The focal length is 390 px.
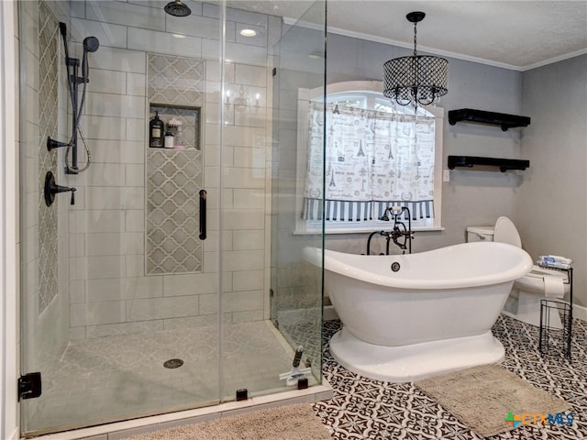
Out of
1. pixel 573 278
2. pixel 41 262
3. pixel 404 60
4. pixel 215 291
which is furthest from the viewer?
pixel 573 278

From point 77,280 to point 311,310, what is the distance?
157 cm

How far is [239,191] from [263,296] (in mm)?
798

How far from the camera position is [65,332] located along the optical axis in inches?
98.3

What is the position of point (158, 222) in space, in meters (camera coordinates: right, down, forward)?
(-0.97, 0.02, 2.82)

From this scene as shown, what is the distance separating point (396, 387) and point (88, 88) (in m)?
2.70

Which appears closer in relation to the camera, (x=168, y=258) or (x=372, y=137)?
(x=168, y=258)

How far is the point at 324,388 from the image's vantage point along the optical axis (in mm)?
2205

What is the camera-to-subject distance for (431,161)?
378cm

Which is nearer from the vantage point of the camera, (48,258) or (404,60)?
(48,258)

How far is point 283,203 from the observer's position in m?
2.87

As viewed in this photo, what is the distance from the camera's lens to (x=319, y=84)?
2477 mm

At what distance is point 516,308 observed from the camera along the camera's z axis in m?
3.53

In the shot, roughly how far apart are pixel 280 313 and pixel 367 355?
66 cm

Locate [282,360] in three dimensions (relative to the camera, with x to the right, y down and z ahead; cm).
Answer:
(-6, 83, 233)

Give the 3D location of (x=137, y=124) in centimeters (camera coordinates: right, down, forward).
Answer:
(-108, -66, 272)

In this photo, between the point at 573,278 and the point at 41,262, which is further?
the point at 573,278

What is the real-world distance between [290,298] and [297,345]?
39 cm

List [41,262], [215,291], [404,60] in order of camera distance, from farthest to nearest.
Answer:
[404,60] → [215,291] → [41,262]

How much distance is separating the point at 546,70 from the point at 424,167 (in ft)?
5.45

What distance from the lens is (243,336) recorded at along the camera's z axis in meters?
2.54

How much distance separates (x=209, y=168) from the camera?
2906 millimetres

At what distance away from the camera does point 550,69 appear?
3.93 meters
